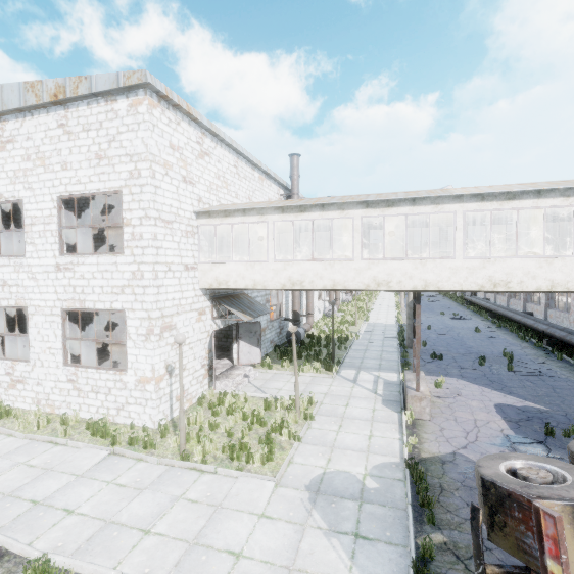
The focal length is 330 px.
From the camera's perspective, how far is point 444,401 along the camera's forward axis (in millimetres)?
12616

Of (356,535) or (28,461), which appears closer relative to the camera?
(356,535)

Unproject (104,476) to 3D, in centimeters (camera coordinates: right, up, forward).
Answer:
(-463, -482, 858)

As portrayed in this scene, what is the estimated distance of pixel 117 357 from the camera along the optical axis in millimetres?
18507

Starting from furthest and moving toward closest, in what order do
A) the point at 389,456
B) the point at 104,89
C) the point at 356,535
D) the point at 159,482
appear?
the point at 104,89
the point at 389,456
the point at 159,482
the point at 356,535

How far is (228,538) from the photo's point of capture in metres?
6.49

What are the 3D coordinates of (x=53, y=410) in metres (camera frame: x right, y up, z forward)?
(-8.58, -4.53, 12.45)

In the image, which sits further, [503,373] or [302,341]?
[302,341]

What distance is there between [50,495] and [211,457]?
12.1 ft

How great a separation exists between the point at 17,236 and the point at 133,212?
1942 cm

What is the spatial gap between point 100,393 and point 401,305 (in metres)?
37.1

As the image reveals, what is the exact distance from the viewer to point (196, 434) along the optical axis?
32.6ft

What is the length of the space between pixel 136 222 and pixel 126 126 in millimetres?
3133

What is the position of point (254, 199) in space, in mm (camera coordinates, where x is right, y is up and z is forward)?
(-1778, 4920, 18391)

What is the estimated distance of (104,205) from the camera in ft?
75.4

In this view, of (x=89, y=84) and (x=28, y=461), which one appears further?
(x=89, y=84)

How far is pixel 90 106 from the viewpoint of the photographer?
1117cm

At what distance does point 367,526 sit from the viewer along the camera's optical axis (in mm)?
6664

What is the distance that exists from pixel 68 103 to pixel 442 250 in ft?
49.3

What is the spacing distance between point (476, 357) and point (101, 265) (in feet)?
63.4

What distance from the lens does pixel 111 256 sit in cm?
1123

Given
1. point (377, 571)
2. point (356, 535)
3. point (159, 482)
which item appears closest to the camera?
point (377, 571)

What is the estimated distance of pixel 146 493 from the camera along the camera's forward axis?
25.7 feet
